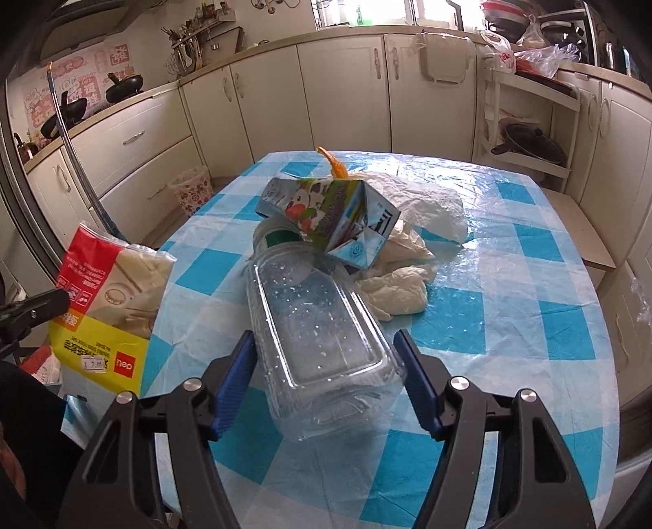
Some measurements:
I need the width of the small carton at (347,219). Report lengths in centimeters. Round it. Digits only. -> 4
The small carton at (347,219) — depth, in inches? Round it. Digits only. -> 5
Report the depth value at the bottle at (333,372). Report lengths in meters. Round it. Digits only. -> 0.09
